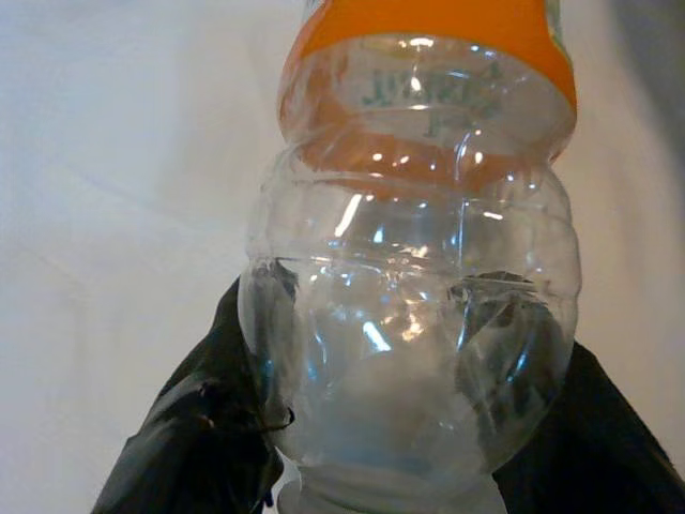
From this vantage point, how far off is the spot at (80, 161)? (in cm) 17.4 centimeters
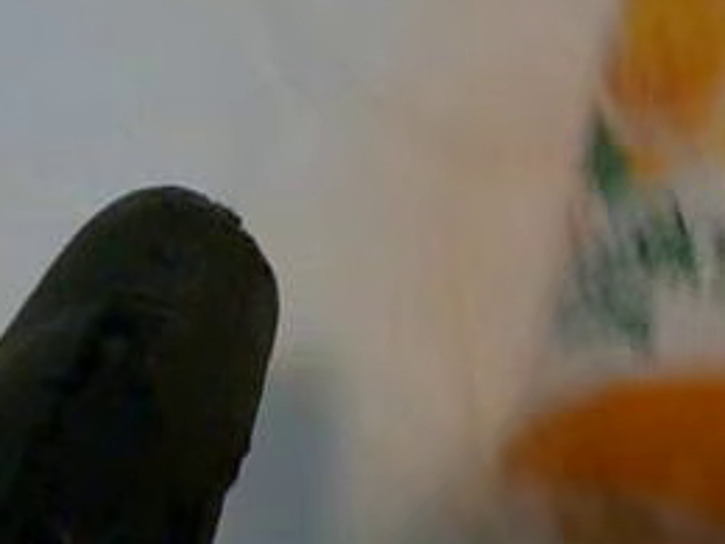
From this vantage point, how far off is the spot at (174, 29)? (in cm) 18.9 centimeters
